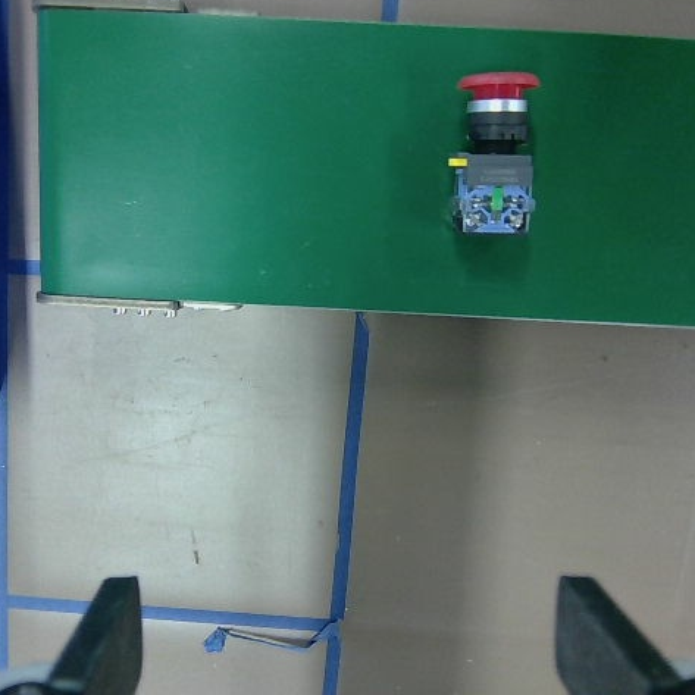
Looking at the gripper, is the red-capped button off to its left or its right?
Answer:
right
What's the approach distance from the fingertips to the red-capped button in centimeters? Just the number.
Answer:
21
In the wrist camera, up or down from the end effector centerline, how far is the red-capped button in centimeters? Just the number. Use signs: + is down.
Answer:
-17
